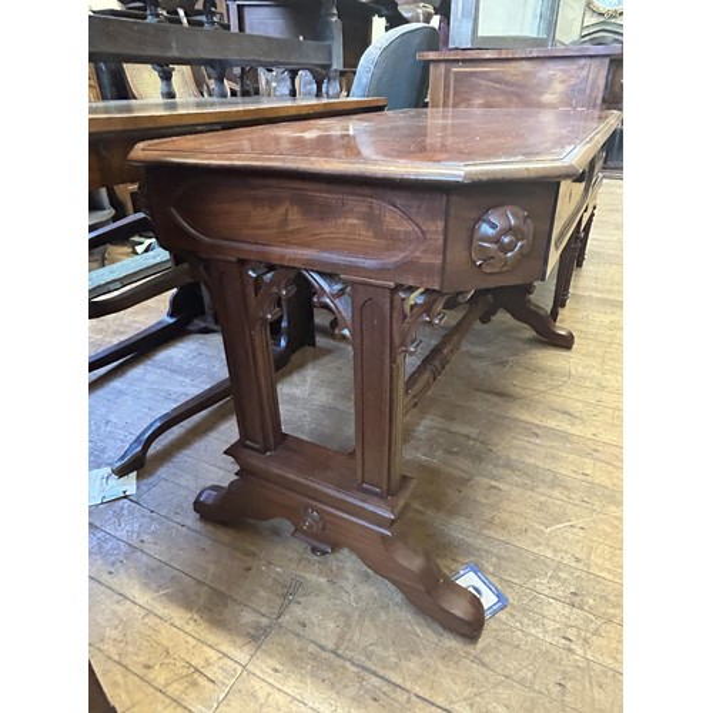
Query: Calculate the distance from point x=280, y=448 to the carved roundel at pixel x=502, y=238. In feet, please. Round it.
Result: 2 feet
Query: depth from camera for the carved roundel at pixel x=502, y=238
In feet, please. Round it.
Result: 3 feet
Query: Give me the depth of point x=371, y=516. In feet, please. Round it.
Result: 4 feet
Query: distance from camera to point x=257, y=505 in feet? Round it.
Result: 5 feet
Query: Compute the depth of point x=230, y=318 in camera coordinates. In feet, please. Round it.
Result: 4 feet
Query: What distance is point x=280, y=448 from the camera at in feet? Round it.
Result: 5 feet
